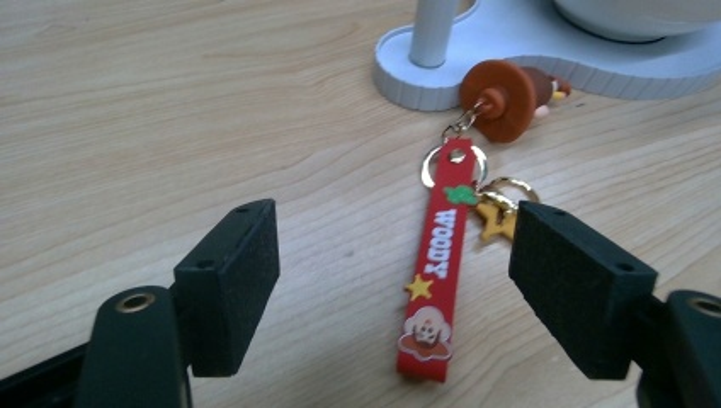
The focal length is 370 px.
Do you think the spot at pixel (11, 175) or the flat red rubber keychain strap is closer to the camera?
The flat red rubber keychain strap
